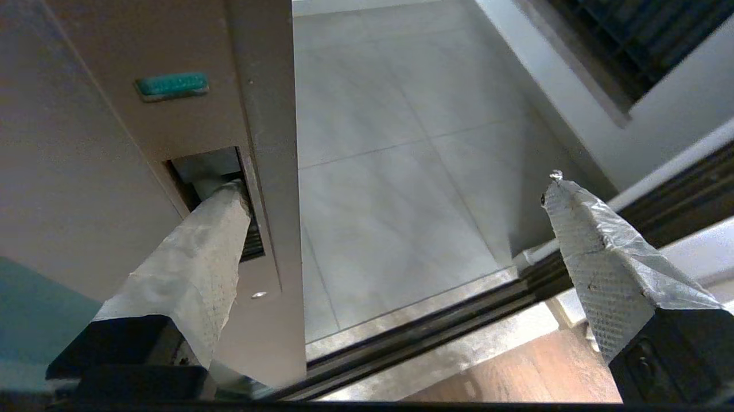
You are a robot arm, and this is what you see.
> Which one's further back, pixel (678, 16) or pixel (429, 30)?
Pixel (429, 30)
> Which one's further back, pixel (438, 354) or pixel (461, 169)?
Pixel (461, 169)
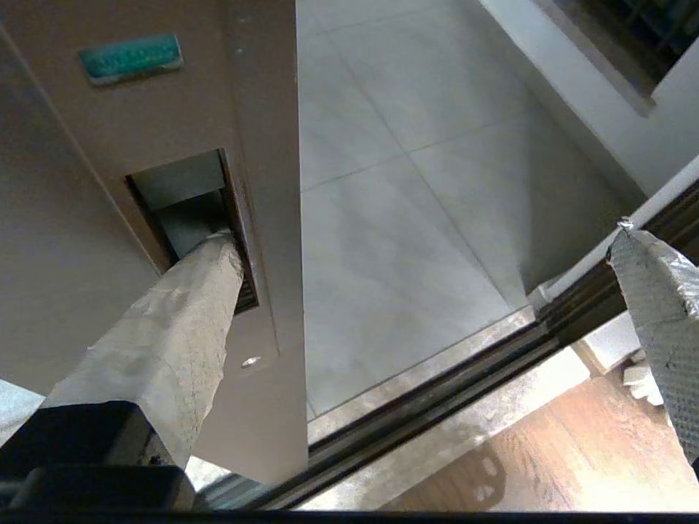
> Which one's further back, pixel (441, 376) or pixel (392, 66)?
Pixel (392, 66)
> Which one's further back, pixel (400, 131) or pixel (405, 310)?
Pixel (400, 131)
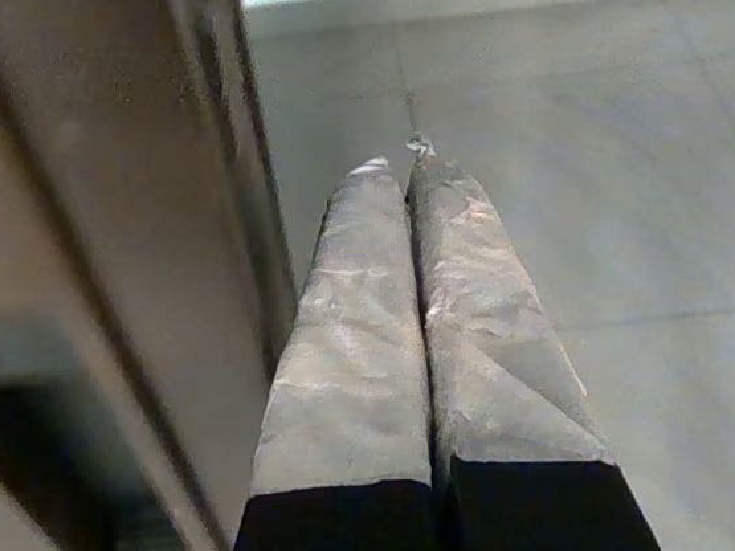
> Which one's further back, pixel (673, 17) or pixel (299, 219)?
Pixel (673, 17)
> Which one's further back, pixel (624, 368) or pixel (310, 180)?
Pixel (310, 180)
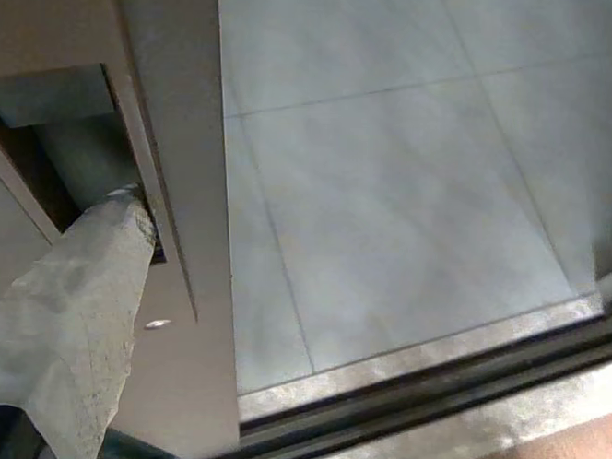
> Which one's further back, pixel (375, 137) or the floor track @ (414, 398)?
Pixel (375, 137)
